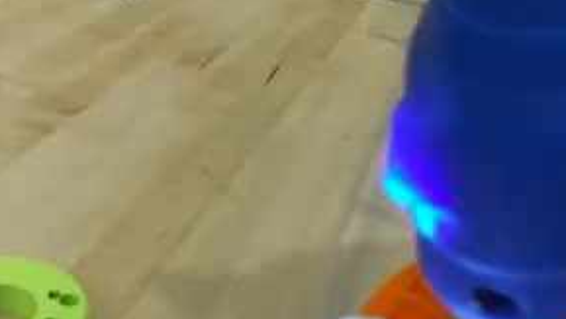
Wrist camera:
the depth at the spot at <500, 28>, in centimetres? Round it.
10 cm from the camera.
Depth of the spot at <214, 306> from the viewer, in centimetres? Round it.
40 cm from the camera.
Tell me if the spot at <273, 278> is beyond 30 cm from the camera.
Yes
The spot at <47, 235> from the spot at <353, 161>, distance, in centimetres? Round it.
The distance is about 25 cm.
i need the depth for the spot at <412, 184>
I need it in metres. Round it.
About 0.12 m from the camera.
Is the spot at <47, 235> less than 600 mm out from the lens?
Yes
